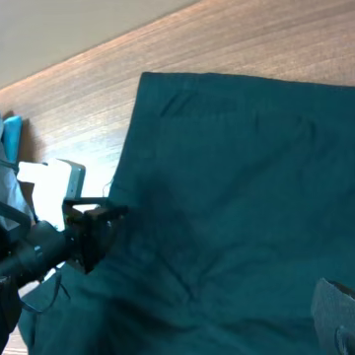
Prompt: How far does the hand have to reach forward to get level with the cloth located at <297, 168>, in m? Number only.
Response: 0.264

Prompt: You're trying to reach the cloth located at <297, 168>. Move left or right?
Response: right

